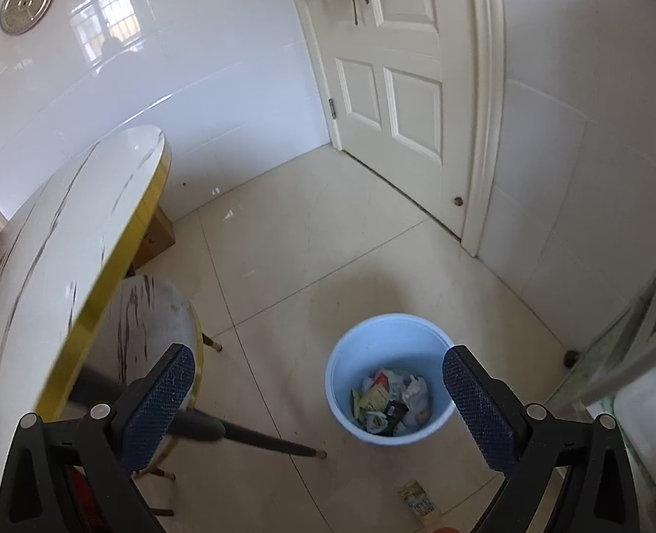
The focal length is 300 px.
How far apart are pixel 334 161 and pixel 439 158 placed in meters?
0.63

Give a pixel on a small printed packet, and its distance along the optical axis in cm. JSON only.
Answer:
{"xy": [421, 504], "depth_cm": 47.2}

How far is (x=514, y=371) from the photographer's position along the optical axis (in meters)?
0.61

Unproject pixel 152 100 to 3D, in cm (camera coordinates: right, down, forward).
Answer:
(-67.8, -64.6, 88.8)

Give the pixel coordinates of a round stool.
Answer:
(150, 310)

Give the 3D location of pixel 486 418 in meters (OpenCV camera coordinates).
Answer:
(0.046, 0.044, 0.070)

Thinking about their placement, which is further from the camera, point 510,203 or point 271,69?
point 271,69

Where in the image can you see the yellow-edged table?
[53, 252]

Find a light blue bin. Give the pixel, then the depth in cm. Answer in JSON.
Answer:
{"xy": [387, 339], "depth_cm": 57.2}

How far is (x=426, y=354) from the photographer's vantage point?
1.849ft

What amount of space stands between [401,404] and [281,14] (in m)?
1.40

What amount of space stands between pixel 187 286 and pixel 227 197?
492mm

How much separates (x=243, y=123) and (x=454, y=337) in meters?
1.14

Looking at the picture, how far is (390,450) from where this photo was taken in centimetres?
57.0

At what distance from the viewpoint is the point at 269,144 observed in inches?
50.37

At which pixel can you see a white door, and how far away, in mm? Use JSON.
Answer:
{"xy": [397, 92], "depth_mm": 766}

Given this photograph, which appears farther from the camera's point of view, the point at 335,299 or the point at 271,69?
the point at 271,69

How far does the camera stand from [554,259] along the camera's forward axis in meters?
0.54

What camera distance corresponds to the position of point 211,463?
60.4 centimetres

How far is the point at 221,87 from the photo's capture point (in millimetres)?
1002

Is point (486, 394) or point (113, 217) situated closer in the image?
point (486, 394)

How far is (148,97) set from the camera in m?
0.87
